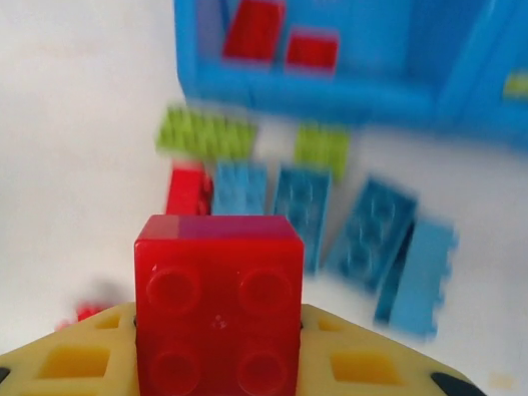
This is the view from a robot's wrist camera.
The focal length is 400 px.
Quick one: is the small lime green plastic brick at [322, 146] under 50 mm wide?
A) No
B) Yes
B)

Estimate depth: the red lego at [219, 277].
A) 42 mm
B) 73 mm
C) 24 mm
B)

what is distance of the lime green lego at [201, 136] to the camera
A) 440 mm
B) 265 mm
B)

